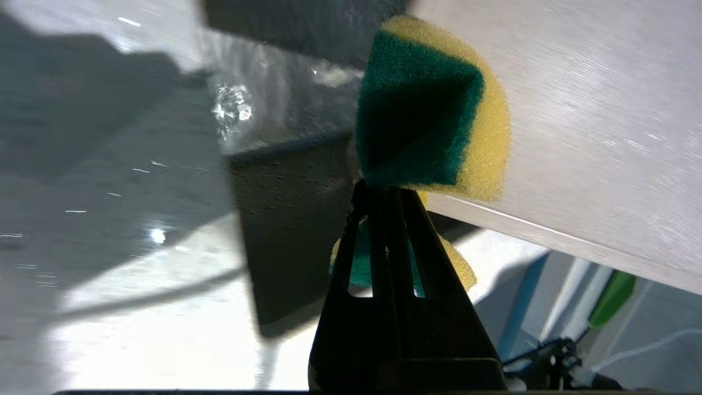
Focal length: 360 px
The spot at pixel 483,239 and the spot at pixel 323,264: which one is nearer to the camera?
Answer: the spot at pixel 323,264
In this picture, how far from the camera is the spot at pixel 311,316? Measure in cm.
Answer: ~21.9 centimetres
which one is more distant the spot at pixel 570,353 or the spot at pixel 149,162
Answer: the spot at pixel 570,353
